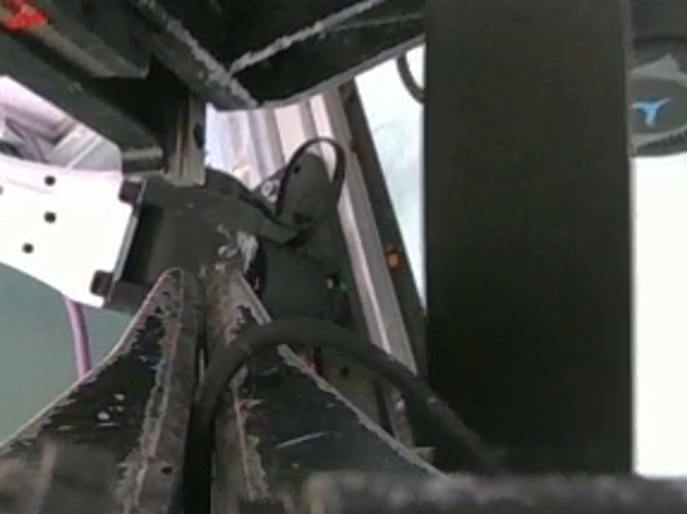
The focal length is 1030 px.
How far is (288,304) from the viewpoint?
1.851 ft

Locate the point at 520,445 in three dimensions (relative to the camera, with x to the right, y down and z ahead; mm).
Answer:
(20, 21, 125)

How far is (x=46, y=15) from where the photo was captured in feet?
0.503

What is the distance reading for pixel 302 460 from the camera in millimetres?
81

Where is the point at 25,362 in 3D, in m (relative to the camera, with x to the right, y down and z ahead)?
(-0.258, 0.085, 0.814)

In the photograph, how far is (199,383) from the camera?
10.0cm

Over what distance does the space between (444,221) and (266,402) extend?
0.039m

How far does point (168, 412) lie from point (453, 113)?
2.12 inches

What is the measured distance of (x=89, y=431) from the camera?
8.6cm

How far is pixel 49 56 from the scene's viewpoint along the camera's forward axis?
169 millimetres

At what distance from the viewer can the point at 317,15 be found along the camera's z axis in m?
0.203

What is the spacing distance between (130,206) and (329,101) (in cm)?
20.5

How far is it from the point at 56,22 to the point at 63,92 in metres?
0.028

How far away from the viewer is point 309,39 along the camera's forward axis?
0.716ft

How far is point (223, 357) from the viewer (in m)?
0.106

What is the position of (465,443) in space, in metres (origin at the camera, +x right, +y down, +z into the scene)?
(0.013, 0.021, 0.121)
